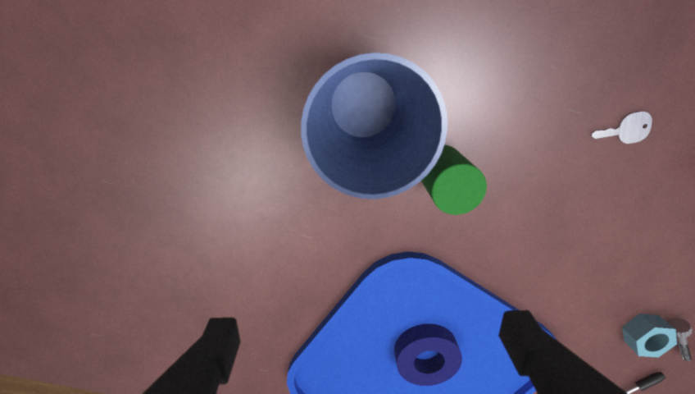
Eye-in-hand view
1. Quick one: fingertip distance to the bolt at (682, 333)?
41 cm.
2. What forward distance along the gripper's axis separates the fingertips from the tray at (398, 307)?
17 cm.
3. What movement along the gripper's own three axes takes its tips to the cup at (374, 125)?
2 cm to the right, then 4 cm up, then 18 cm forward.
4. How much reach is still needed along the approach axis to get level with the nut at (645, 330)?
16 cm.
5. What lateral offset separates the roll of tape at (430, 366) from the gripper's fingertips?
8 cm to the right.
6. How far is it, along the gripper's heading, from the fingertips to the cylinder at (455, 183)?
13 cm.
7. Is it an upward or downward move in the gripper's image to point at the key at (629, 128)?
Up.
